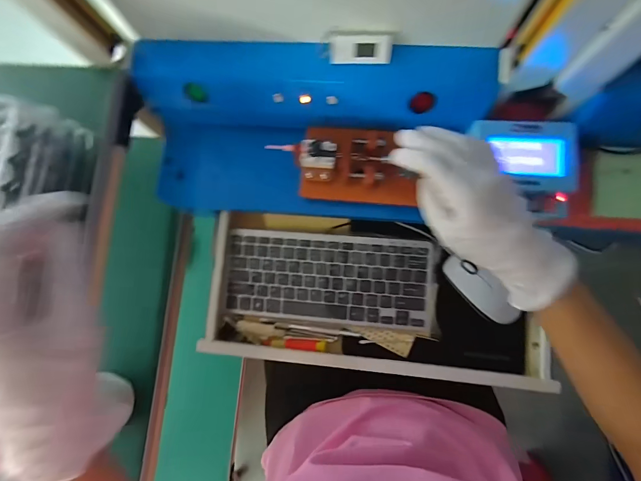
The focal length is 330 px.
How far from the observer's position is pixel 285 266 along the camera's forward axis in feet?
1.486

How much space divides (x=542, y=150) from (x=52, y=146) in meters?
0.480

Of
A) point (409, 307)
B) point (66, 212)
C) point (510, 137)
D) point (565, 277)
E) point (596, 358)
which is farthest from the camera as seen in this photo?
point (409, 307)

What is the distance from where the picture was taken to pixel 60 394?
0.180 m

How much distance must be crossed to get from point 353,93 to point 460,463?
41.1cm

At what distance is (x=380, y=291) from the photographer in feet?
1.443

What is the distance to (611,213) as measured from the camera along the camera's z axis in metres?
0.356

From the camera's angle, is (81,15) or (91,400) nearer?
(91,400)

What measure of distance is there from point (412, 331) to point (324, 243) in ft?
0.544

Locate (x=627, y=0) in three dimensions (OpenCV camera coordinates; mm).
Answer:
(209, -164, 223)

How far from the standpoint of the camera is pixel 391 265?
43.8 centimetres

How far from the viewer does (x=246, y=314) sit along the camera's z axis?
46.0cm

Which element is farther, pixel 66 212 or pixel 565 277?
pixel 565 277

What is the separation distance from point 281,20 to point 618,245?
3.404 feet

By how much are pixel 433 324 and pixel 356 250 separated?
140 mm

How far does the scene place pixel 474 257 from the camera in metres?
0.278

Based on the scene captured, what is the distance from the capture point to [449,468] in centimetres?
34.3

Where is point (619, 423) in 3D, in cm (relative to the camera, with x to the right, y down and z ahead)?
(25.0, 15.3, 27.4)

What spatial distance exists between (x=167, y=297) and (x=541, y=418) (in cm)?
110.6

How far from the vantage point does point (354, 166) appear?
0.369 m

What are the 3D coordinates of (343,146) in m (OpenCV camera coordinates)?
(0.026, -0.106, 0.370)

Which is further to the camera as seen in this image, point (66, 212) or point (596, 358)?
point (596, 358)

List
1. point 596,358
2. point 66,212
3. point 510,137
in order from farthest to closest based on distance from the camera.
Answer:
point 510,137, point 596,358, point 66,212
